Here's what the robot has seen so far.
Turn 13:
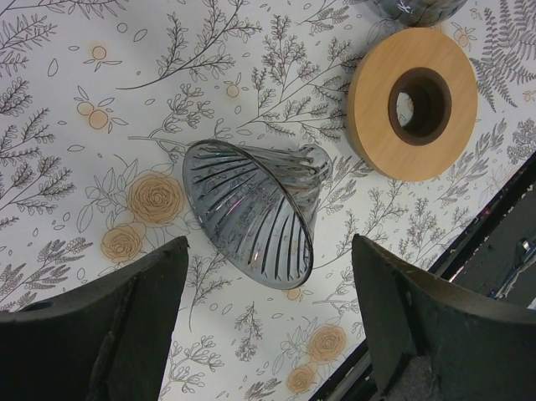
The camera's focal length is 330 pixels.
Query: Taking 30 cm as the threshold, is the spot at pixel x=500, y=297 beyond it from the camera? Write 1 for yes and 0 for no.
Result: 1
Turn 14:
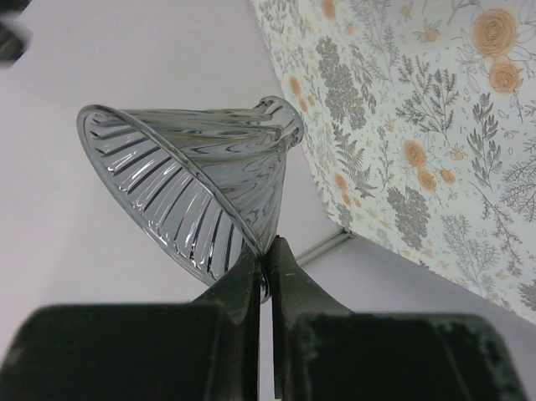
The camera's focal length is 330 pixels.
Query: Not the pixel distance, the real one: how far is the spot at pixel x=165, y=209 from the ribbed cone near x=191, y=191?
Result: 1.9 cm
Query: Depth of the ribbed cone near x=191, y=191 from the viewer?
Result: 18.5 cm
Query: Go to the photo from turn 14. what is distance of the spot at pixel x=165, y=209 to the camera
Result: 18.8 cm
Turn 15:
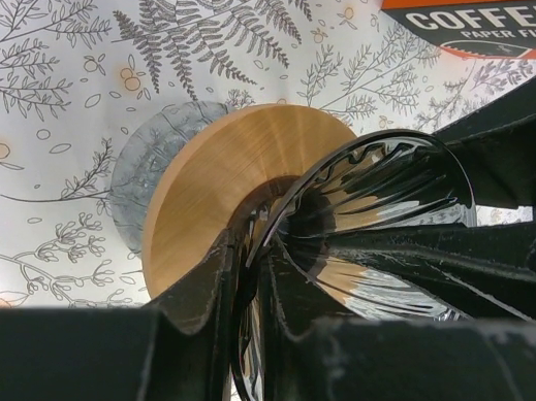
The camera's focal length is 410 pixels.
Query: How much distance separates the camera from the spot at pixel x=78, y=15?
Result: 20.5 cm
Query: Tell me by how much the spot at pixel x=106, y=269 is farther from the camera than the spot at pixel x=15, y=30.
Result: 5.9 cm
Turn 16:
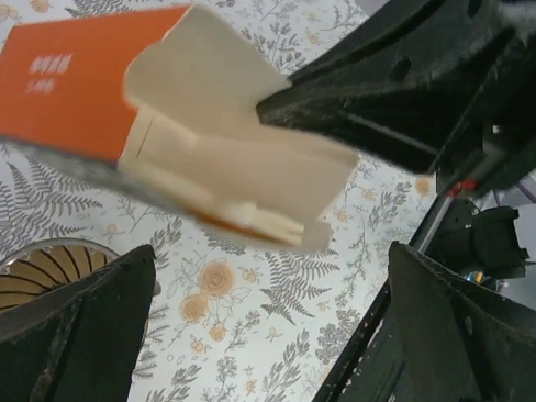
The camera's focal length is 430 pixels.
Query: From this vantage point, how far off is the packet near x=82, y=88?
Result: 14.9 cm
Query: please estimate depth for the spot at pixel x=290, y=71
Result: 61.3 cm
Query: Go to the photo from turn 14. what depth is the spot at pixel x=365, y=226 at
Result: 67.6 cm
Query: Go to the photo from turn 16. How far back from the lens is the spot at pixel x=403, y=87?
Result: 13.3 cm
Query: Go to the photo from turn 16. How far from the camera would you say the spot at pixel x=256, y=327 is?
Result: 49.9 cm
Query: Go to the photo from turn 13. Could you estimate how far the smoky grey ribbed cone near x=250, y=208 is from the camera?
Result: 25.8 cm
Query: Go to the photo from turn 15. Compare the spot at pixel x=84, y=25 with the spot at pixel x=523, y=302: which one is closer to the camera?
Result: the spot at pixel x=523, y=302
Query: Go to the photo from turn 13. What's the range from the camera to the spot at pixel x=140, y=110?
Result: 22.4 cm
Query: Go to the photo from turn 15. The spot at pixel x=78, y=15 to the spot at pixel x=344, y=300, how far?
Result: 19.7 cm
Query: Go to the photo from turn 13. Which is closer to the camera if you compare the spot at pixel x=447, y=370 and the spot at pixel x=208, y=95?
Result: the spot at pixel x=447, y=370
